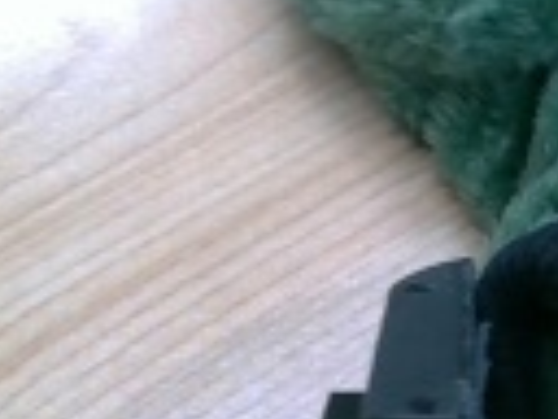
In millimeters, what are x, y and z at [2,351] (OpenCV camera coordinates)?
(-32, 17, 119)

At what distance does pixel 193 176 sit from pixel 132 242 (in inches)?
0.49

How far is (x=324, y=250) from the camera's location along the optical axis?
0.414ft

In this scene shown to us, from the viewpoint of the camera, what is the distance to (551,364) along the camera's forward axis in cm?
9.0

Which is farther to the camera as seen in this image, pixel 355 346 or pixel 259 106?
pixel 259 106

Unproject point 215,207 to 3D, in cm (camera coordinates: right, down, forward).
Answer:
(-0.8, 0.0, 13.0)

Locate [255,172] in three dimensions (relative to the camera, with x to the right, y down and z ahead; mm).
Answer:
(-3, -5, 133)

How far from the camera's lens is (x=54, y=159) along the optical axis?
13.5 centimetres

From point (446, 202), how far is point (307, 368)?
1.23 inches

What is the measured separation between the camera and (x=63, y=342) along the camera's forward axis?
120 millimetres

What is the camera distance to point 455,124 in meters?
0.128

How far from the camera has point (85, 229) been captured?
0.422ft

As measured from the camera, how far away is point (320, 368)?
0.117 meters

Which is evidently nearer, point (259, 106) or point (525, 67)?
point (525, 67)

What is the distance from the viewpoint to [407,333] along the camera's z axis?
84 millimetres

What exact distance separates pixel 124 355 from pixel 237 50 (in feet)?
0.166

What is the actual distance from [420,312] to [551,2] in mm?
42

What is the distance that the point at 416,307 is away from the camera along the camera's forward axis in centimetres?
8.9

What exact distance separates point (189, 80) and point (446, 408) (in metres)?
0.082
